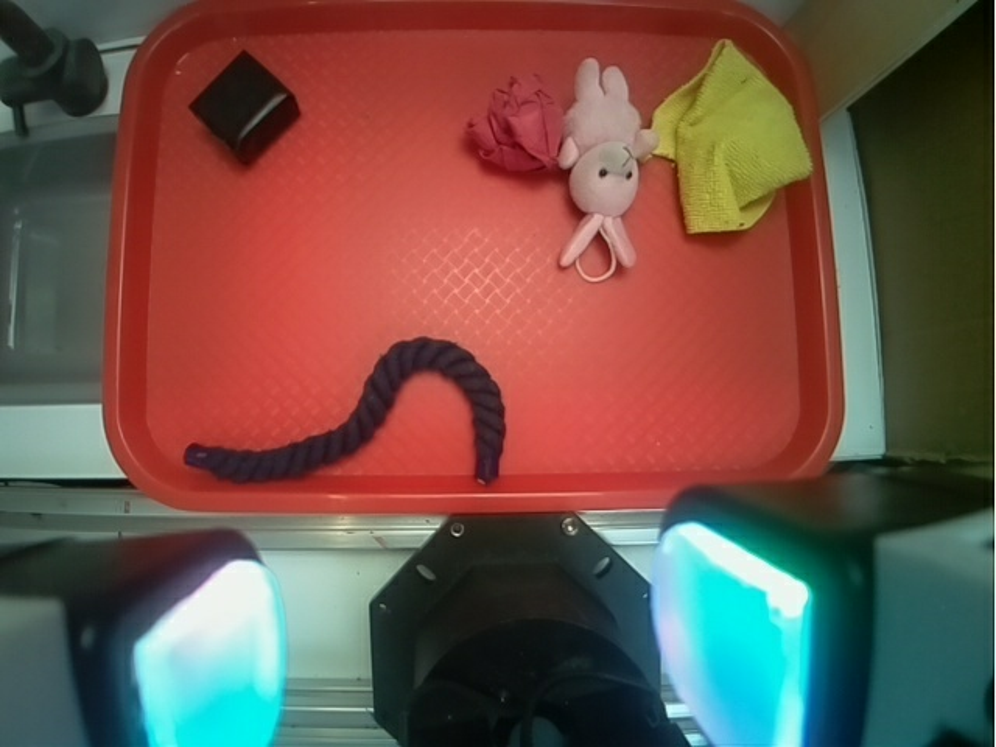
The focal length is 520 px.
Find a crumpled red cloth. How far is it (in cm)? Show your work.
Pixel: (519, 125)
Edge pixels: (467, 124), (562, 124)
Size in the image = 562 − 467 = 95 px
Real size ≈ 5.0 cm
Depth = focal length × real size ÷ size in the image = 520 × 5.0 ÷ 95 = 27.4 cm
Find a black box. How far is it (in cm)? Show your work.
Pixel: (243, 105)
Edge pixels: (216, 77), (277, 137)
Size in the image = √((277 − 216)² + (137 − 77)²) = 86 px
Real size ≈ 4.5 cm
Depth = focal length × real size ÷ size in the image = 520 × 4.5 ÷ 86 = 27.2 cm
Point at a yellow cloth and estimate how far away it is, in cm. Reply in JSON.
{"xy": [729, 137], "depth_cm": 26.4}
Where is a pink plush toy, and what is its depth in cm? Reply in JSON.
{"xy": [599, 162], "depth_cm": 25.6}
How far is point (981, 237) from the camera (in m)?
0.230
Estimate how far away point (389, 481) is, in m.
0.268
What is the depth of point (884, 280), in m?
0.288
